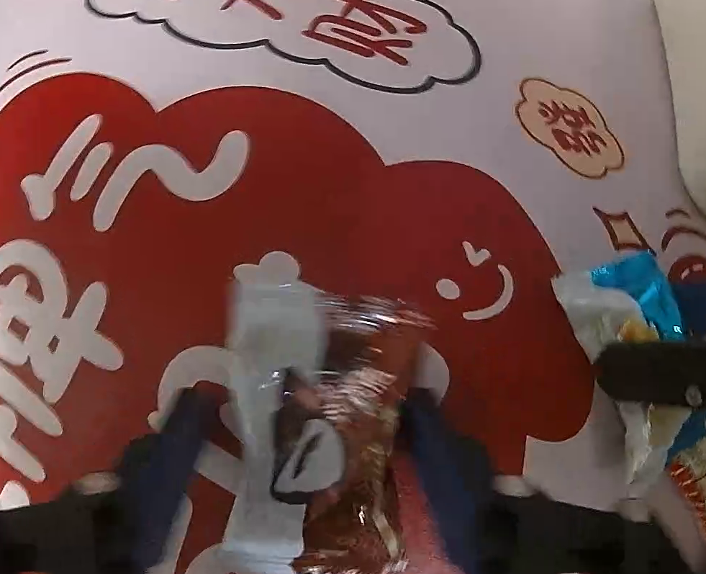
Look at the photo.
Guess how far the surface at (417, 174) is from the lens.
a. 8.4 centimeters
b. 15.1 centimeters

b

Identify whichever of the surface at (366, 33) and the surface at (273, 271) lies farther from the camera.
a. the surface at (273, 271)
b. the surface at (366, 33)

b

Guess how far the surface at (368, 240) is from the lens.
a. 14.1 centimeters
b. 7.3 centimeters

a

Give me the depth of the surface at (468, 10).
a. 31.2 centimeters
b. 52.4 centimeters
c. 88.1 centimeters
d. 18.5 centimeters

d

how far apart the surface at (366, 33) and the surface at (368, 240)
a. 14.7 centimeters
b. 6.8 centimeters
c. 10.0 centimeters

c

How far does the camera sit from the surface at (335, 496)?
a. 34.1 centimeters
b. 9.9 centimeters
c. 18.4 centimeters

b

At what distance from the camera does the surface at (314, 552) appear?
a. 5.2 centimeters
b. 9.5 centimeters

b

